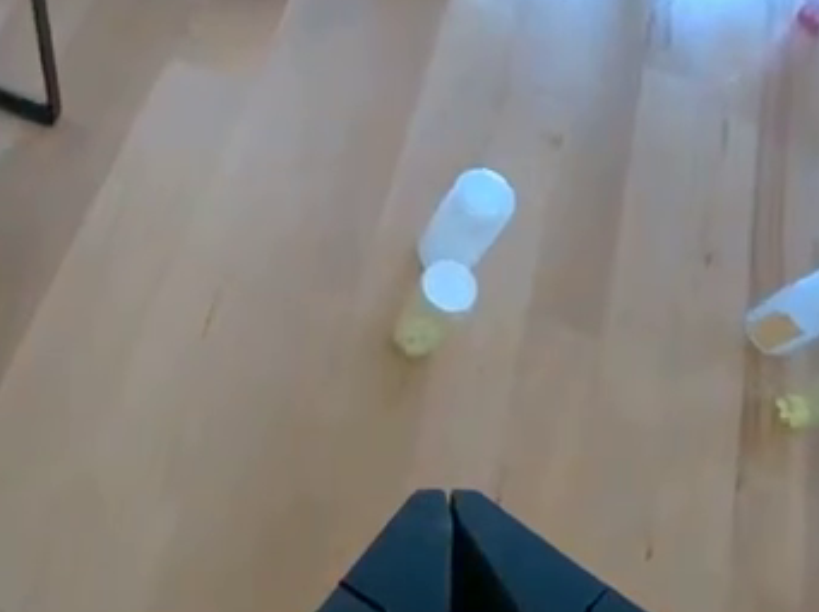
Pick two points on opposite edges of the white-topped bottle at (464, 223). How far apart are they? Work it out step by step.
True size ~ 3.1 cm
Edge pixels: (440, 206), (491, 242)
Apparent size = sqrt((491 - 440)**2 + (242 - 206)**2) = 62 px
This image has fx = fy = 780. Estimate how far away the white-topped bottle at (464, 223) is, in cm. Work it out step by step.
Distance = focal length * true size / apparent size = 780 * 3.1 / 62 = 39.0 cm
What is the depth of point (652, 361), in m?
0.455
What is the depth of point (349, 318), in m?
0.410
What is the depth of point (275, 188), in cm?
42.3
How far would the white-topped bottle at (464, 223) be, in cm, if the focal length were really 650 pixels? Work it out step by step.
Distance = focal length * true size / apparent size = 650 * 3.1 / 62 = 32.5 cm
